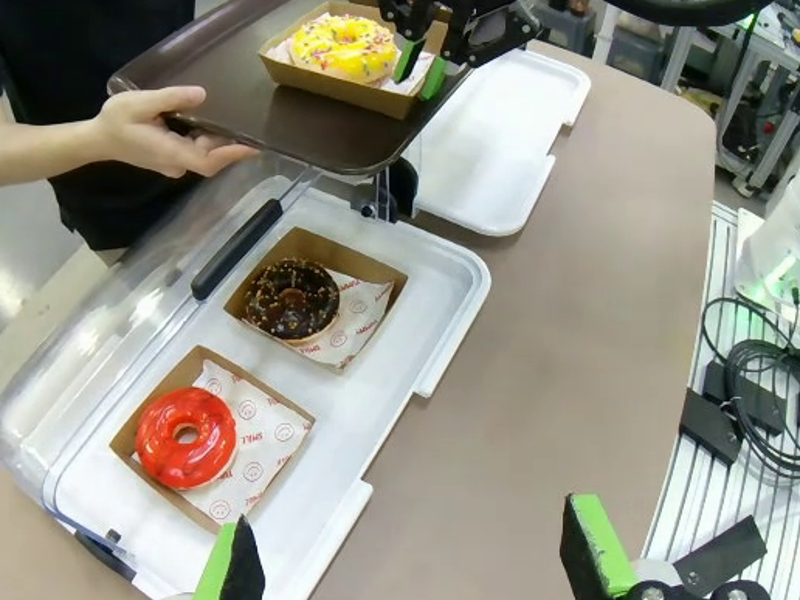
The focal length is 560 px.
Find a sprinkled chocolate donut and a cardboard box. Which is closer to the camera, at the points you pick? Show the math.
Sprinkled chocolate donut: pixel (292, 301), depth: about 57.7 cm
Cardboard box: pixel (185, 372), depth: about 51.6 cm
Comparison: 51.6 < 57.7
Answer: cardboard box
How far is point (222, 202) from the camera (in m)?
0.642
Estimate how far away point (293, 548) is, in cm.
45.4
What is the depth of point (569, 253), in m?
0.688
